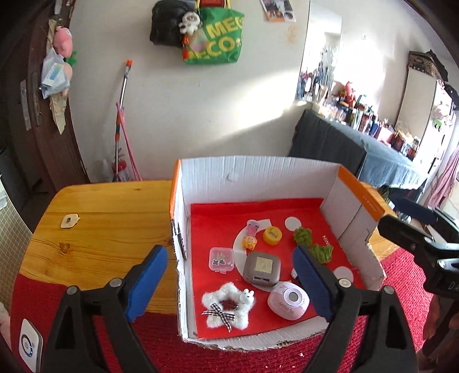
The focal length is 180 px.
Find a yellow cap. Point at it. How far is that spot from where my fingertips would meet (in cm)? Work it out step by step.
Where the fingertips would meet: pixel (229, 244), depth ≈ 13.1 cm
Yellow cap: pixel (272, 236), depth ≈ 27.5 cm
Ahead = object depth - fingertip depth = 27.5 - 13.1 = 14.4 cm
Right of the fingertips ≈ 6.9 cm
Down from the fingertips ≈ 2.7 cm
Distance = √(ahead² + right² + down²) = √(14.4² + 6.9² + 2.7²) = 16.2 cm
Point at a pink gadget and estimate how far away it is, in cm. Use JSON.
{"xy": [288, 300], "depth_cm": 17.6}
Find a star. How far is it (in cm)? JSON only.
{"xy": [228, 306], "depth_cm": 18.6}
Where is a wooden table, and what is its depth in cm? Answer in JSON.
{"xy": [109, 218], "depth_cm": 28.1}
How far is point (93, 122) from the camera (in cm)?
95.2
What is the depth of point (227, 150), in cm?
128.3
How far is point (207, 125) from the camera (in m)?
1.145
